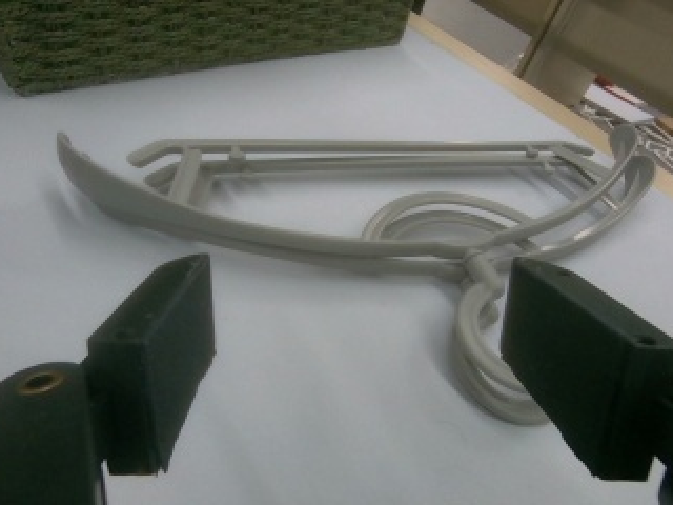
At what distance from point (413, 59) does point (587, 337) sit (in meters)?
0.451

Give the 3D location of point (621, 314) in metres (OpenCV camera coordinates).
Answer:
(0.047, 0.010, 0.078)

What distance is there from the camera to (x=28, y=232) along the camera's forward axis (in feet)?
0.754

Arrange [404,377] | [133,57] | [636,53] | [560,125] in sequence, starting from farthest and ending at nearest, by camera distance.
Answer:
[636,53]
[560,125]
[133,57]
[404,377]

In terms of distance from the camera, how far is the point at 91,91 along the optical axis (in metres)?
0.323

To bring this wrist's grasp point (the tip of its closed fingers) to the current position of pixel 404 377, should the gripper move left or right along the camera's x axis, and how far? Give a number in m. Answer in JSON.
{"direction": "right", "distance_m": 0.029}

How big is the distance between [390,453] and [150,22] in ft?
1.057

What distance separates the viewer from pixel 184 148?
10.63 inches

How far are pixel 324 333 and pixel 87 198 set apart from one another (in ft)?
0.511

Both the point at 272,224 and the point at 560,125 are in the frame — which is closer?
the point at 272,224

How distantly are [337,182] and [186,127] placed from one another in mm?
115

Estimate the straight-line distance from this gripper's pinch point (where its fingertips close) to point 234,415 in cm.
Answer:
11.1

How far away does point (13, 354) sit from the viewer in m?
0.187

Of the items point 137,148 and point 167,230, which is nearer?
point 167,230

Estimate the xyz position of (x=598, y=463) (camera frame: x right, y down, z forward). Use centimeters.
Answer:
(4.3, 3.5, 7.6)

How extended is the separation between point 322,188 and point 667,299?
0.234 m

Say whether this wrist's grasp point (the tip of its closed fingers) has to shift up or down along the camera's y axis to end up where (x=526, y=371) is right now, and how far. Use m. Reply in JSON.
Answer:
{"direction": "down", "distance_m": 0.018}

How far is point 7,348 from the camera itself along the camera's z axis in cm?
18.8

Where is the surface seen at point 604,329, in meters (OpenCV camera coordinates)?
(0.043, 0.012, 0.075)

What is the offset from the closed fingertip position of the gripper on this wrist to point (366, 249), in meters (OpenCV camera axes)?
(0.012, -0.008, 0.138)

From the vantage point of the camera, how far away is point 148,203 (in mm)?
234

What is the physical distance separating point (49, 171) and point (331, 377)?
0.204m

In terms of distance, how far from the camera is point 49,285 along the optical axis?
0.213m

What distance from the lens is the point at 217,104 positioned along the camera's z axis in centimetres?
34.5

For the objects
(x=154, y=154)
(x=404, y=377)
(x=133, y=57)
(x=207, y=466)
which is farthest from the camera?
(x=133, y=57)

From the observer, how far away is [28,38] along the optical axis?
28.2 centimetres

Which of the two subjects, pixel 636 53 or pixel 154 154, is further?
pixel 636 53
